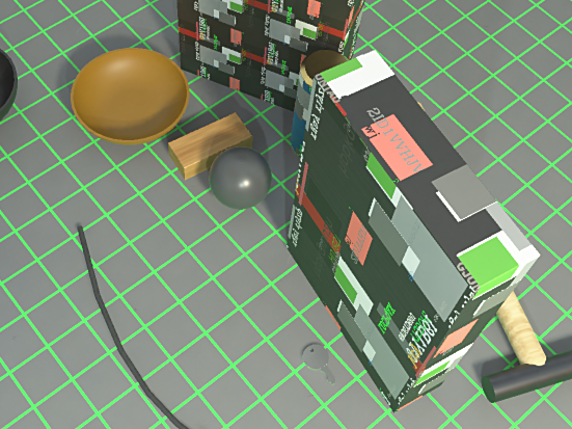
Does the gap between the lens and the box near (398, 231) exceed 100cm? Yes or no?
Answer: no
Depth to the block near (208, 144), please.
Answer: It's about 90.2cm away.
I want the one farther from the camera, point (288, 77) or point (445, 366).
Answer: The farther one is point (288, 77).
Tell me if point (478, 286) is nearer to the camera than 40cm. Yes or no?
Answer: no
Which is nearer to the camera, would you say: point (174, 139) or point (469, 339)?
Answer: Closer: point (469, 339)
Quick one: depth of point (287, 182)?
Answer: Roughly 91.5cm.
